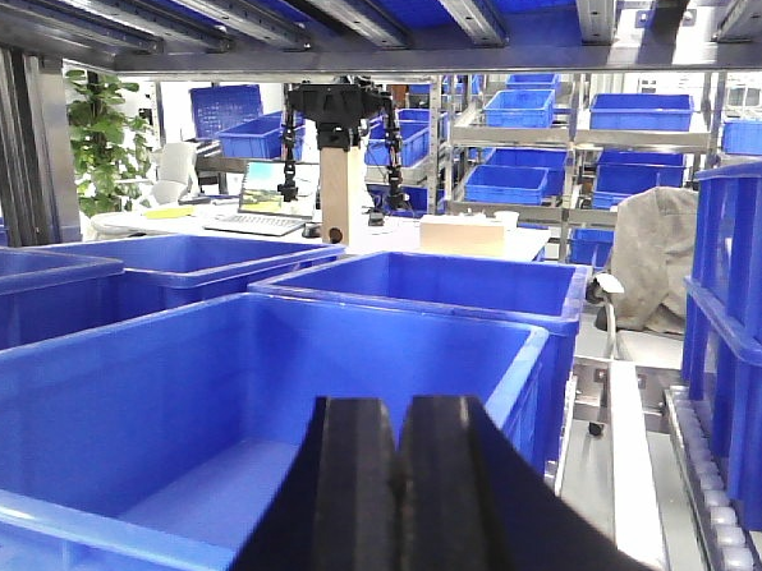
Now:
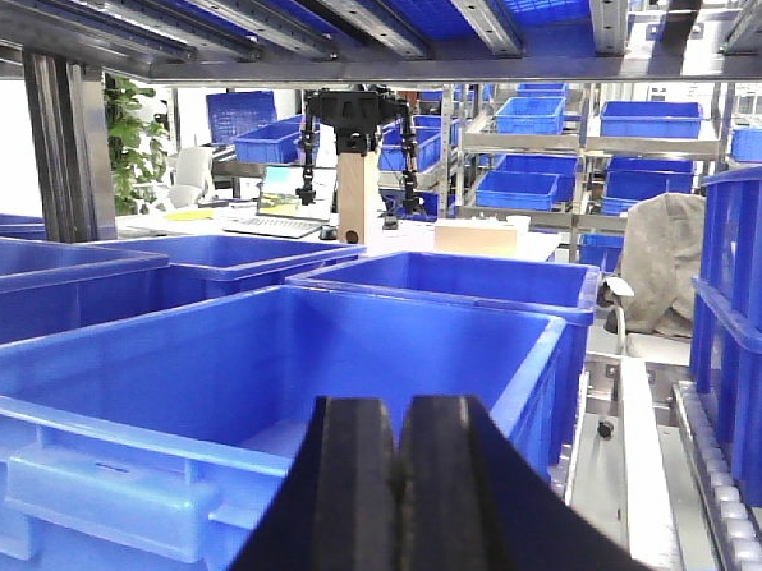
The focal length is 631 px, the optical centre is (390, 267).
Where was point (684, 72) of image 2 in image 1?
[676, 61]
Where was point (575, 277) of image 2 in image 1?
[562, 278]
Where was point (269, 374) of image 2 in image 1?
[230, 390]
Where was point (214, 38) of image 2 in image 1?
[178, 28]
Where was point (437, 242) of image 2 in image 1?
[423, 239]
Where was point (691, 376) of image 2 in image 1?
[683, 380]
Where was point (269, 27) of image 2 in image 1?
[234, 15]
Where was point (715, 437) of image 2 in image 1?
[709, 449]
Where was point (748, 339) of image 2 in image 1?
[745, 350]
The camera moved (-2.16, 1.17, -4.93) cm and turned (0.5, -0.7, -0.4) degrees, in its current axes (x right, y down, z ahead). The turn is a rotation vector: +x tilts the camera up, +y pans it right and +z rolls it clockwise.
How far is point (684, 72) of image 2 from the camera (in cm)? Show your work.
Match in image 1: (676, 61)
Lens distortion: small
With the camera's turn undone = (676, 61) rotated by (-0.5, 0.7, 0.4) degrees = (686, 68)
Parallax in y = 68 − 72 = -4 px, too small to triangulate
Estimated depth ≈ 82.9 cm
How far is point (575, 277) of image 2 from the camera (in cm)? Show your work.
Match in image 1: (562, 278)
Lens distortion: small
With the camera's turn undone = (562, 278) rotated by (-0.5, 0.7, 0.4) degrees = (570, 285)
Parallax in y = 285 − 277 = 8 px, too small to triangulate
Estimated depth ≈ 101.5 cm
